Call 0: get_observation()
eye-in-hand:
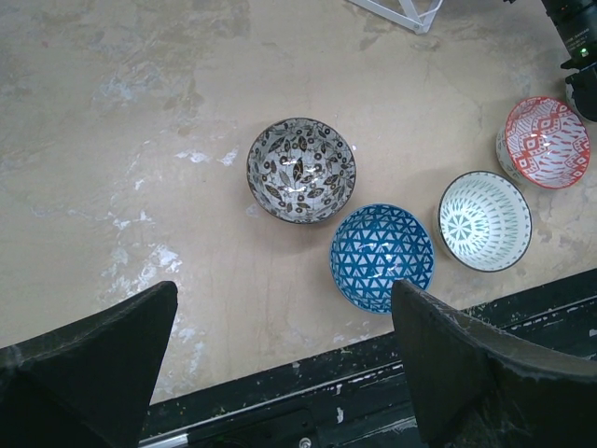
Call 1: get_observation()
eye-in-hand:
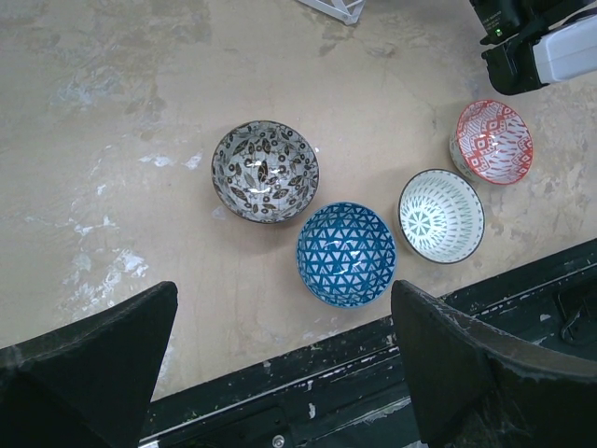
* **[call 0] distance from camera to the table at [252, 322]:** 411 millimetres.
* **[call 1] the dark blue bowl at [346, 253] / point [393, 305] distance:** 304 millimetres.
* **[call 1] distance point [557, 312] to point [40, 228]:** 669 millimetres.
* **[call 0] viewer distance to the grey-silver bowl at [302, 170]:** 436 millimetres.
